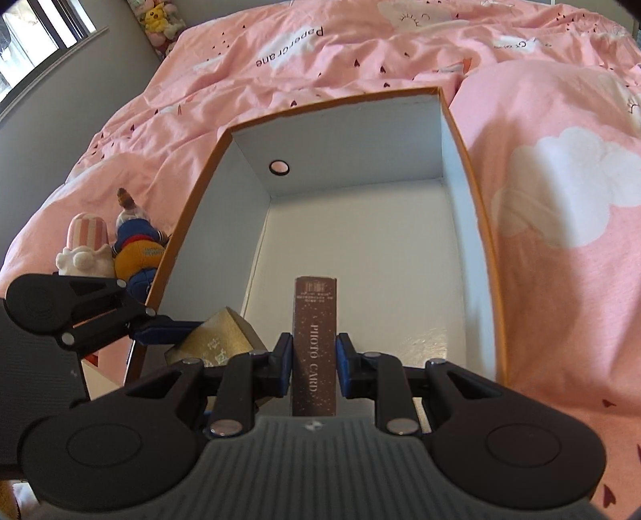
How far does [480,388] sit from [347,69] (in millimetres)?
529

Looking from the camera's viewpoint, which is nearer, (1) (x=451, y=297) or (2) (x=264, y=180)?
(1) (x=451, y=297)

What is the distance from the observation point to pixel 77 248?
0.838 feet

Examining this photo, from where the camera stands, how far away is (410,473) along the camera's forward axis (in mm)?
42

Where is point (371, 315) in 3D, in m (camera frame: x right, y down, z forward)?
(0.049, 0.039, 0.253)

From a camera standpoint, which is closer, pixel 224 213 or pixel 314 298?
pixel 314 298

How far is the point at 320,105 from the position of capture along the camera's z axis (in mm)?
242

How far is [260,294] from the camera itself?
305mm

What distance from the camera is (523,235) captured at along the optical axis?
0.175 meters

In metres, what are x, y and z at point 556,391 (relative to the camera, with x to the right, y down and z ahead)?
(0.134, 0.068, 0.116)

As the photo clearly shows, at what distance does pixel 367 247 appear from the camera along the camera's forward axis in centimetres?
28.7

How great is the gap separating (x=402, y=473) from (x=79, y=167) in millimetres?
723

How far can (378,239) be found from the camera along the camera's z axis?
287 mm

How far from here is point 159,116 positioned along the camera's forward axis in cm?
43.9

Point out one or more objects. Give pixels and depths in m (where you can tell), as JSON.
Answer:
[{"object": "window", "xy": [36, 36]}, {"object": "pink duvet", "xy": [561, 199], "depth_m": 0.149}]

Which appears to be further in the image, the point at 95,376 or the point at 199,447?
the point at 95,376

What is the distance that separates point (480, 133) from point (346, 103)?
0.431 feet

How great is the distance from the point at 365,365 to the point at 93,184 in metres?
0.459
